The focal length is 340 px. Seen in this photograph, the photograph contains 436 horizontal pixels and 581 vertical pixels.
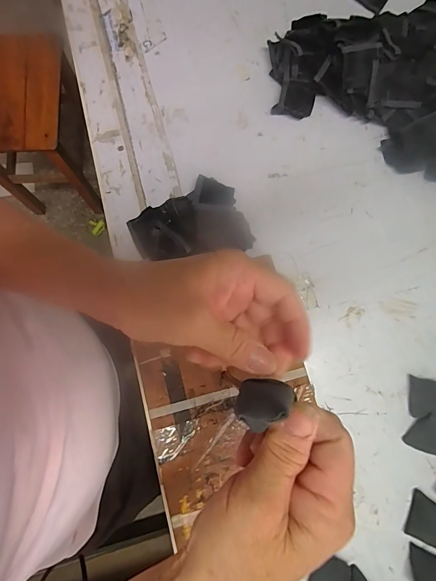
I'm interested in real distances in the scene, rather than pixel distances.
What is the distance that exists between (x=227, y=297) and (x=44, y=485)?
0.787ft

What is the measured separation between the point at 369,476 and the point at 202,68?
55.0 centimetres

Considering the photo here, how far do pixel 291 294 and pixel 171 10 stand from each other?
508 mm

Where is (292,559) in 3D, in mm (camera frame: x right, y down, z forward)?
(32, 115, 156)

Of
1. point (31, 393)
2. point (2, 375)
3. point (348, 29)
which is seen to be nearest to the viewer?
point (2, 375)

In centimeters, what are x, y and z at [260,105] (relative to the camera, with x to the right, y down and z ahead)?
(5.8, -25.6, 44.6)

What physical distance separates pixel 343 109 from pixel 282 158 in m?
0.111

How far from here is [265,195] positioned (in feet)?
1.388

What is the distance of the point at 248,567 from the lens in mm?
157

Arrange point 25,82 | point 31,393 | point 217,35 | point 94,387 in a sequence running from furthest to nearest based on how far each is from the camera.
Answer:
point 25,82, point 217,35, point 94,387, point 31,393

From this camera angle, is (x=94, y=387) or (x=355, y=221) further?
(x=355, y=221)

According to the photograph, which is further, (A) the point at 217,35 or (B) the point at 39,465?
(A) the point at 217,35

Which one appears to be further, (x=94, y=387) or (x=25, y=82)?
(x=25, y=82)

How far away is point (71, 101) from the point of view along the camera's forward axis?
40.28 inches

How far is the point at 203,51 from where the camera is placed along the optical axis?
1.491ft

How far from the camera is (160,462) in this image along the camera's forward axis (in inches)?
14.57

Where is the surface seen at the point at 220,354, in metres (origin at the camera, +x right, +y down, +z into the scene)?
(0.001, 0.034, 0.185)

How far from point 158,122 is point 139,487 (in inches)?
18.36

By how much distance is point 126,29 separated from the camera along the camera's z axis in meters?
0.456

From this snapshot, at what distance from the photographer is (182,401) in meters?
0.375

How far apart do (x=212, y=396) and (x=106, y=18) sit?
54.2 cm

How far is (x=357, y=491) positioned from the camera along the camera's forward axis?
0.388 meters

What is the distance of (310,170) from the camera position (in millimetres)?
438
